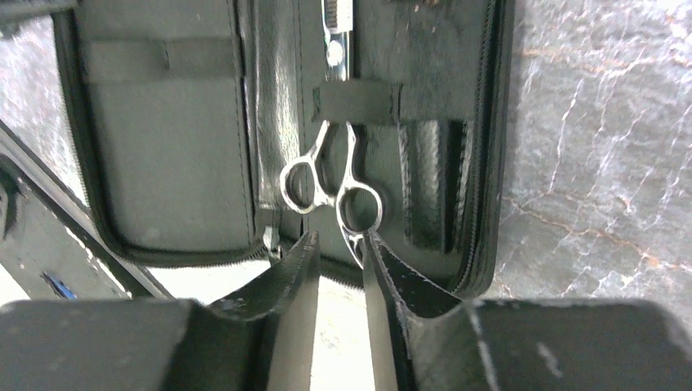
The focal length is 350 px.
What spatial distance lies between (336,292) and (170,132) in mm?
123

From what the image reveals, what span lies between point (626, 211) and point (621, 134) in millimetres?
28

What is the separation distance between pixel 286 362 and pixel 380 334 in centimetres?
2.9

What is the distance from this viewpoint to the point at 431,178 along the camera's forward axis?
0.14 meters

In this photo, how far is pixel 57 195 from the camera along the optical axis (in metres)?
0.30

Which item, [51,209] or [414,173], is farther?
[51,209]

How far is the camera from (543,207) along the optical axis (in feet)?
0.46

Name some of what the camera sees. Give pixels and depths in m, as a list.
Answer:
- scissors (350, 162): 0.153 m

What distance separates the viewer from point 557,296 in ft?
0.47

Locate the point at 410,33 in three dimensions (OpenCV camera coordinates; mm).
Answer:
(26, -63, 136)

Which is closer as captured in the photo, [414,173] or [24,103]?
[414,173]

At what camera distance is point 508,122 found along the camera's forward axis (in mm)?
138

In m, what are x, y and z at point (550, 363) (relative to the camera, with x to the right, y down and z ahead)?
(0.018, 0.014, 0.030)

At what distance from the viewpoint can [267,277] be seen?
0.09m

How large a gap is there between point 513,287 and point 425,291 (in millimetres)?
88

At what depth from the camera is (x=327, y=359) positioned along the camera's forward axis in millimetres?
202

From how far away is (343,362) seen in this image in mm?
198

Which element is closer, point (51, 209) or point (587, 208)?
point (587, 208)
